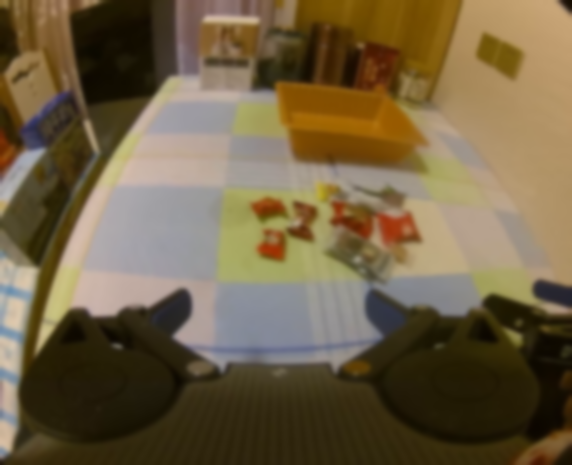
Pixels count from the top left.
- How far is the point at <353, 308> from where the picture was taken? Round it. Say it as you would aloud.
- twenty-seven centimetres
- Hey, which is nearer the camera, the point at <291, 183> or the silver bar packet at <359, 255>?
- the silver bar packet at <359, 255>
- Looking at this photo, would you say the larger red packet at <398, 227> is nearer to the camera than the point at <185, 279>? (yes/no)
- no
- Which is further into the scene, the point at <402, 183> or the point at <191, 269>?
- the point at <402, 183>
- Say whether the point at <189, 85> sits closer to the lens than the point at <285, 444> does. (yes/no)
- no
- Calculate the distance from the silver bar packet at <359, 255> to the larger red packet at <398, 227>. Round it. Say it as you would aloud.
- eight centimetres
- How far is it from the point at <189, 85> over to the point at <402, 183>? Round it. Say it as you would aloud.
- fifty-six centimetres
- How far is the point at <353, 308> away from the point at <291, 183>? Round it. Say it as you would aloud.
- twenty centimetres
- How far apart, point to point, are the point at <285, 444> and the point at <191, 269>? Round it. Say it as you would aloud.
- twenty-six centimetres
